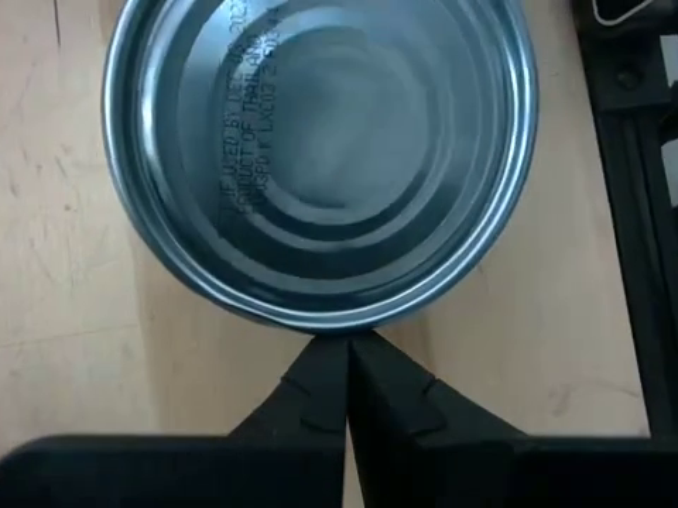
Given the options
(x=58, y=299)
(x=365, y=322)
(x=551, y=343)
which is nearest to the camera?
(x=365, y=322)

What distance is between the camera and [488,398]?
0.138m

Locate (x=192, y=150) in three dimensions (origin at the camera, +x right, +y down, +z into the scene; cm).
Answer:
(-3.2, -2.2, 9.7)

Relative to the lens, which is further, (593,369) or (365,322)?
(593,369)

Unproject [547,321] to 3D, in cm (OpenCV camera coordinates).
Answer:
(6.3, 2.0, 14.4)

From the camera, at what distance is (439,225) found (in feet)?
0.336

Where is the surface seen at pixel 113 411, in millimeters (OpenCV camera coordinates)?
(-60, 42, 117)

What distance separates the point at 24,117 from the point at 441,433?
132mm

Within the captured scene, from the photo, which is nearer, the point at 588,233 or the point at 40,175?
the point at 40,175

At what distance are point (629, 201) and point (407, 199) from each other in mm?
88

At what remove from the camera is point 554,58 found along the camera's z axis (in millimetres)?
149

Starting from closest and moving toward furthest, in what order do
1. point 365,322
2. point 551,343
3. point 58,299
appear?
1. point 365,322
2. point 58,299
3. point 551,343

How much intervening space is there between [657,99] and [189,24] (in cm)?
13.8

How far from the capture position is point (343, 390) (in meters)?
0.071

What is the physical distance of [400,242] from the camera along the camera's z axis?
0.337 ft

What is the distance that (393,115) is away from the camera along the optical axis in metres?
0.102

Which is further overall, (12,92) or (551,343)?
(551,343)

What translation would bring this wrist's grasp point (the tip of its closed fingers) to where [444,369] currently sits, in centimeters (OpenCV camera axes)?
(2.9, 1.3, 2.6)

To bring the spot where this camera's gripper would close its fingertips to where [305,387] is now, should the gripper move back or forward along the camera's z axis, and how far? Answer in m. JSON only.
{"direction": "back", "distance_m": 0.039}

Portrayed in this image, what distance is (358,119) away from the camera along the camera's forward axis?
0.333ft

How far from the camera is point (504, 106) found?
0.325 ft

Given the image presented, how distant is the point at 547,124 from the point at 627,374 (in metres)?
0.082

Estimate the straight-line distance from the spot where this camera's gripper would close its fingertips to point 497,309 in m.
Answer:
0.056

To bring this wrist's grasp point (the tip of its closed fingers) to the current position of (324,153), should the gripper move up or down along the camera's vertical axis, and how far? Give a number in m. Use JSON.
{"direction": "up", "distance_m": 0.042}

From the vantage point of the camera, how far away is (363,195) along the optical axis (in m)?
0.103

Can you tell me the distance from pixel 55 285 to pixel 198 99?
2.59 inches

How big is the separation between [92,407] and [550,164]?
0.494 ft
